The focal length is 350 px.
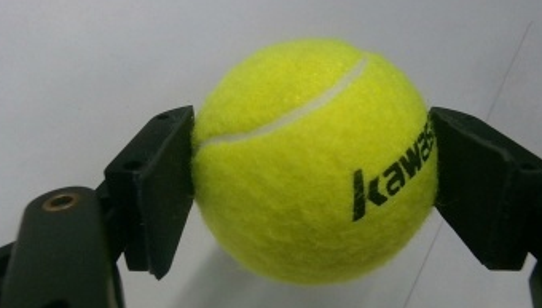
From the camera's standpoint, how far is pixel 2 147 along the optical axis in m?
0.165

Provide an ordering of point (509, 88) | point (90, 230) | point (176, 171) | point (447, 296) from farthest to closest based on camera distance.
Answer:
point (509, 88), point (447, 296), point (176, 171), point (90, 230)

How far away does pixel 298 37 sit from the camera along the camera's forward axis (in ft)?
0.749

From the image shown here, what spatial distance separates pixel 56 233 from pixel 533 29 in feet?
1.134

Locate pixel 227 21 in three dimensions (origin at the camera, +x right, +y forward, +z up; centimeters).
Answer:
(-2.8, 22.5, 8.5)

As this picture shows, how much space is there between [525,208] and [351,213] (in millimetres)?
40

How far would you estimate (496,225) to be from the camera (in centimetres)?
7.3

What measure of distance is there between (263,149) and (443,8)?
0.270m

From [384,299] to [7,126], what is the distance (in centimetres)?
19.6

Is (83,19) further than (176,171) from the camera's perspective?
Yes

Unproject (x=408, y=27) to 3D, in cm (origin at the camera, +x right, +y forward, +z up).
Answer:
(10.1, 24.9, 9.2)

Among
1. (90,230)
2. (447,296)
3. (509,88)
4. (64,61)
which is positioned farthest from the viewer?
(509,88)

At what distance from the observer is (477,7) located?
0.900ft

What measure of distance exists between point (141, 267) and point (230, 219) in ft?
0.081

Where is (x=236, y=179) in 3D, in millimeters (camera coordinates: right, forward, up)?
(-6, 67, -5)

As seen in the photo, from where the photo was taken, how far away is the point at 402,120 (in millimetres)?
67

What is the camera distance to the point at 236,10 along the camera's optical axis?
9.11 inches

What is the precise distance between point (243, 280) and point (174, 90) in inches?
4.25

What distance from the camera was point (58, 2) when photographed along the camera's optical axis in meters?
0.212

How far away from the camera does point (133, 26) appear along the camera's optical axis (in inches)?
8.32

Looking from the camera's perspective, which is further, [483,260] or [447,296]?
[447,296]

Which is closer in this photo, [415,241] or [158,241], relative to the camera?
[158,241]

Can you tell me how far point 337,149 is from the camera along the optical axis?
6.1cm
